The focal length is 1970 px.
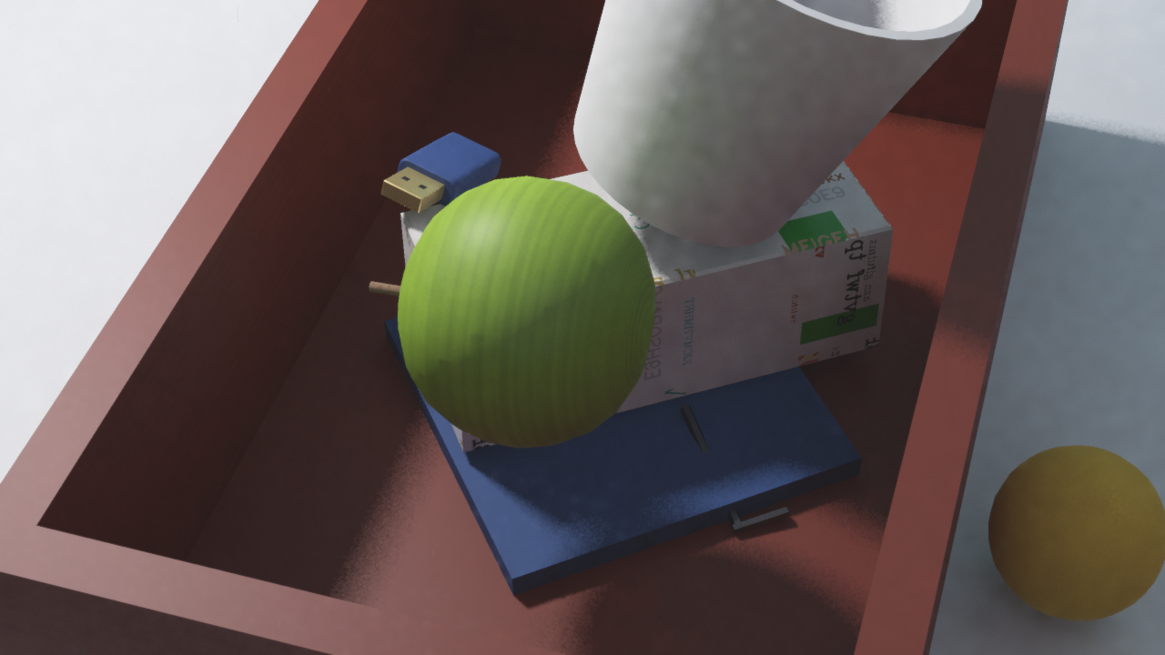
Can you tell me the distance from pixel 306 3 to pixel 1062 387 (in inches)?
11.48

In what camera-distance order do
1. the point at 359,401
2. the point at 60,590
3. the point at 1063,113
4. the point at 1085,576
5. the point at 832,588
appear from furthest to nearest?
the point at 1063,113 → the point at 359,401 → the point at 832,588 → the point at 1085,576 → the point at 60,590

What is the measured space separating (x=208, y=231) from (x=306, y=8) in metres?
0.207

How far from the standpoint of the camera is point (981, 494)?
518 millimetres

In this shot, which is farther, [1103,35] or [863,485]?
[1103,35]

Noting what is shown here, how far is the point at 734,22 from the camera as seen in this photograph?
17.28 inches

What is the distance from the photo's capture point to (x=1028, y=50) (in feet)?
1.732

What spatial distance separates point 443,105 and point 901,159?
0.146 meters

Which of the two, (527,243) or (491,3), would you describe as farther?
(491,3)

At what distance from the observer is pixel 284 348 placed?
0.540 metres

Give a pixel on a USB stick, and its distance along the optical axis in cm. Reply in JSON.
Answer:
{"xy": [441, 173], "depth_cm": 51.9}

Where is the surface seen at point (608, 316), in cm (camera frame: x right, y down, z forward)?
(0.6, -0.2, 43.3)

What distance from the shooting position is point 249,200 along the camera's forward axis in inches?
19.54

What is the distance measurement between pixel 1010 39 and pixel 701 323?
11.6 centimetres

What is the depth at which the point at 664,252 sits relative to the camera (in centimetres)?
50.6

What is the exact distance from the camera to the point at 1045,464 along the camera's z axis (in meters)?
0.473

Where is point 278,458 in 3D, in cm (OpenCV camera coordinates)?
(-8.1, 3.5, 52.6)

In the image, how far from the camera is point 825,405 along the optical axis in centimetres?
52.7
